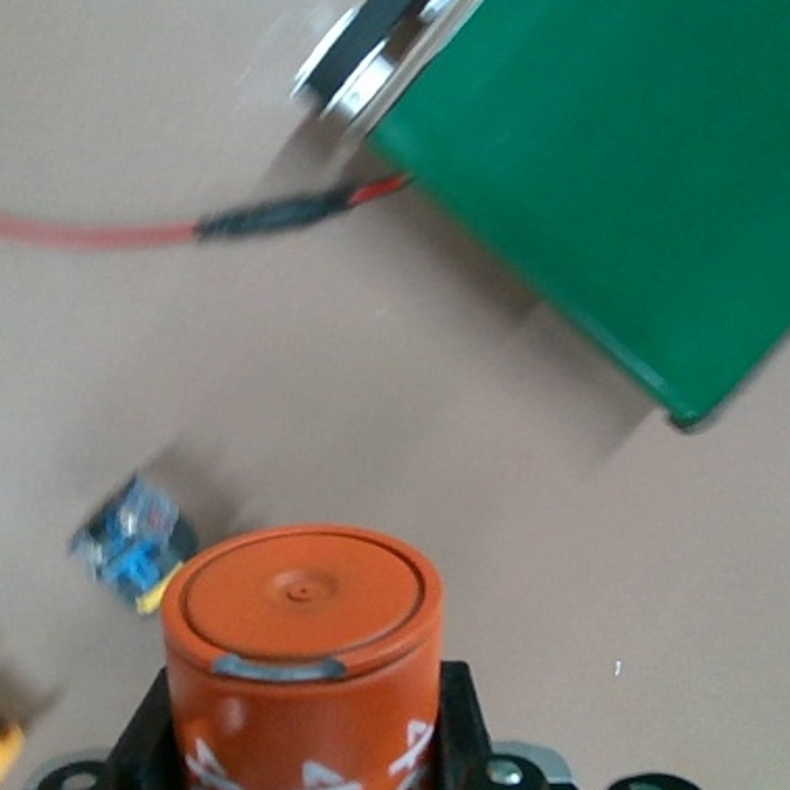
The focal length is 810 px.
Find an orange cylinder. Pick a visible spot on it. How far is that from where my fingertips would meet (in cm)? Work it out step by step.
Where the fingertips would meet: pixel (315, 706), depth ~ 16.4 cm
Orange cylinder: pixel (302, 630), depth ~ 12.0 cm
Ahead = object depth - fingertip depth = 12.0 - 16.4 = -4.4 cm
Right of the fingertips ~ 0.1 cm
Down from the fingertips ~ -2.8 cm
Straight-line distance = sqrt(ahead**2 + right**2 + down**2) = sqrt((-4.4)**2 + 0.1**2 + (-2.8)**2) = 5.2 cm
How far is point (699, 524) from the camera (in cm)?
36.8
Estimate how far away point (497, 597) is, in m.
0.36
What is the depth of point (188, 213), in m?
0.31
